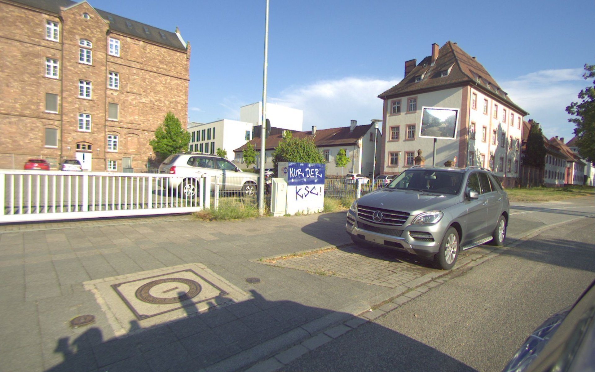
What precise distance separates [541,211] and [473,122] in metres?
24.7

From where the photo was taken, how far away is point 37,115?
3406 cm

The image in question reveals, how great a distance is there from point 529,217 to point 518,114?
42.9 m

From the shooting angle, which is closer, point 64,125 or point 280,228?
point 280,228

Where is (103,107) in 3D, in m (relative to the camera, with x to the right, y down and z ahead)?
(-23.07, -8.76, 37.41)

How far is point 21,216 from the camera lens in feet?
20.2

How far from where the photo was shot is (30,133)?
111ft

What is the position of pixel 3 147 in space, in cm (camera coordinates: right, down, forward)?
(-3057, -353, 3241)

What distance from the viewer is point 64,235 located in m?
5.74

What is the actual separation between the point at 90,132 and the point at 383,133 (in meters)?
36.8

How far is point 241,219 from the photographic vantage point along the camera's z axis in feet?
27.4

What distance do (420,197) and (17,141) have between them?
139 ft

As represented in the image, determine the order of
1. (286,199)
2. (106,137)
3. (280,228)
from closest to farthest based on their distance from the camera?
1. (280,228)
2. (286,199)
3. (106,137)

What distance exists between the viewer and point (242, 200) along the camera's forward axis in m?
10.6

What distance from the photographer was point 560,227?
395 inches

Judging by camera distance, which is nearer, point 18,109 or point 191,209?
point 191,209

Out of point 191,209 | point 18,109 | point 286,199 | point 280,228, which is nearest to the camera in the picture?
point 280,228

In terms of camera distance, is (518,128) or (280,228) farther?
(518,128)

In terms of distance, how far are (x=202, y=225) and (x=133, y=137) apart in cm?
3856

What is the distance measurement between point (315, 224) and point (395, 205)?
3.24 m

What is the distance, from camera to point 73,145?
35.7 m

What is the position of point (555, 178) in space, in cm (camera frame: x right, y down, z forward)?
(5568, -84, 6539)

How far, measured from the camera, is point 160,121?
138 feet
